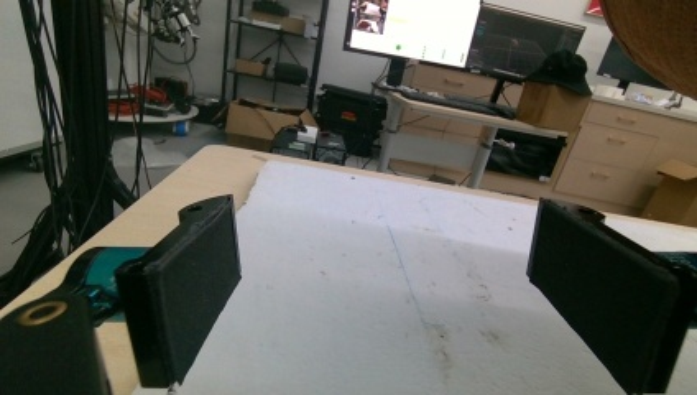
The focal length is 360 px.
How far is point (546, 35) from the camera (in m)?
1.846
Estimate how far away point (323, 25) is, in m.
3.066
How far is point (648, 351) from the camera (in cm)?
6.7
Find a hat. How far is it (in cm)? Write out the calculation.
Position in the image: (563, 69)
Edges: (559, 85), (568, 51)
Size in pixels = √((568 − 559)² + (85 − 51)²) = 35 px
True size ≈ 15.9 cm
Distance from the camera = focal length × true size / size in pixels = 360 × 15.9 / 35 = 163.5 cm
